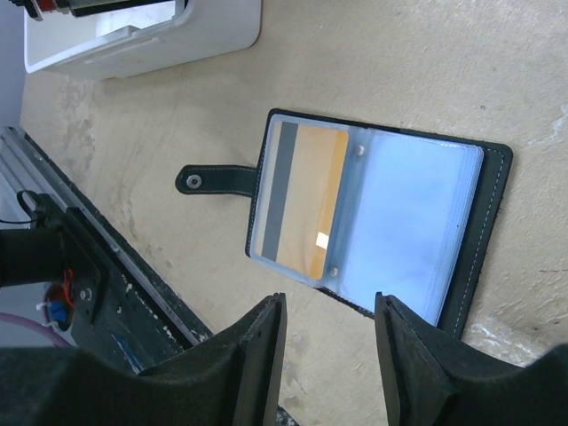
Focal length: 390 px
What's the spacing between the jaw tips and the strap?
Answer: 16.0cm.
